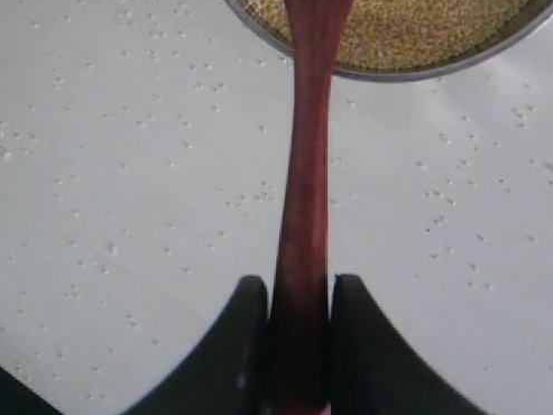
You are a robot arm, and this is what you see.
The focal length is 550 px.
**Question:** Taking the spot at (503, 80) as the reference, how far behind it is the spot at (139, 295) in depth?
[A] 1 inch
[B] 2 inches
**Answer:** [B] 2 inches

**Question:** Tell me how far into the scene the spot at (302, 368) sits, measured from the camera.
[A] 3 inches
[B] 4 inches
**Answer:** [B] 4 inches

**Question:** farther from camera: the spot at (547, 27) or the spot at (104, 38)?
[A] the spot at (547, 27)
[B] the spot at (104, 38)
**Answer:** [B] the spot at (104, 38)

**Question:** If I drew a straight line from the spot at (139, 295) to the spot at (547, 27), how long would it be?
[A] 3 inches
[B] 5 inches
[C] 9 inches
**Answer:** [C] 9 inches

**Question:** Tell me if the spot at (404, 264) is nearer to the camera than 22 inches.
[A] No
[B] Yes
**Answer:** [B] Yes

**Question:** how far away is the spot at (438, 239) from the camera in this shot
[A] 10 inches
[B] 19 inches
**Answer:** [A] 10 inches

